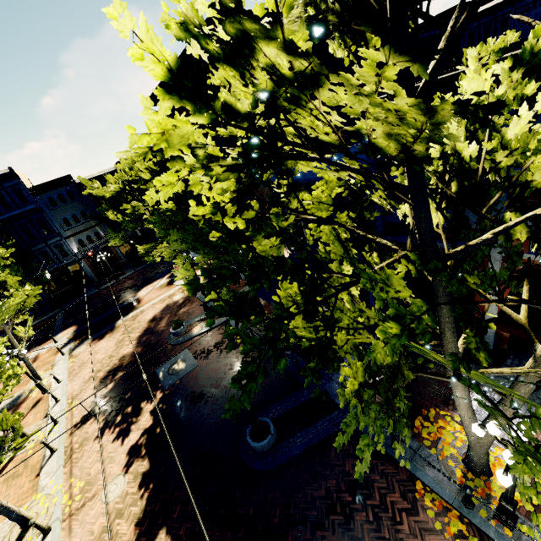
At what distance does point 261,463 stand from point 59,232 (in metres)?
34.7

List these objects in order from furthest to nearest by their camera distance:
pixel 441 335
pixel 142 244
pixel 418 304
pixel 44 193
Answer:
pixel 142 244 → pixel 44 193 → pixel 441 335 → pixel 418 304

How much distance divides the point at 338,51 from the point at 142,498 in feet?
47.1

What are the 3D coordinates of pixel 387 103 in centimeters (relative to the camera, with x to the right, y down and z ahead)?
(100, -142, 230)

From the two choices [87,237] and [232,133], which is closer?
[232,133]

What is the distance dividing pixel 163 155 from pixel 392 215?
375 inches

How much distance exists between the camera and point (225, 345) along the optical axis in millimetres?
15703

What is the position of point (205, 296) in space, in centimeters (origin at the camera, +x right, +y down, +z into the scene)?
(-503, 201, 2105)

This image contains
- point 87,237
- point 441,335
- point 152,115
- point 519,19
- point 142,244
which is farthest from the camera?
point 142,244

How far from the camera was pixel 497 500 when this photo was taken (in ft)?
22.4

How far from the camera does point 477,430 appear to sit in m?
5.65

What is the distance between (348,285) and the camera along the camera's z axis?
379 cm

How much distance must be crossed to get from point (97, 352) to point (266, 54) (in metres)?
22.6

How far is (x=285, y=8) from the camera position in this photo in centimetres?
250

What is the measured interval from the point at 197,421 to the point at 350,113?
12.9 m

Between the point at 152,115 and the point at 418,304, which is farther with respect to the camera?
the point at 418,304

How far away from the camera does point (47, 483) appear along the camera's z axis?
1141 cm

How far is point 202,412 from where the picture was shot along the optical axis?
12156mm

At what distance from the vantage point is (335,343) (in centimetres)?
345

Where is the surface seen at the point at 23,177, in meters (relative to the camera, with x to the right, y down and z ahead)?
(-29.48, -11.14, 32.25)

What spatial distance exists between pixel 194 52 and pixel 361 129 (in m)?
2.20

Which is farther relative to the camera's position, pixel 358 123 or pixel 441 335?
pixel 441 335

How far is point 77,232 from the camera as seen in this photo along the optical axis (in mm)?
32531
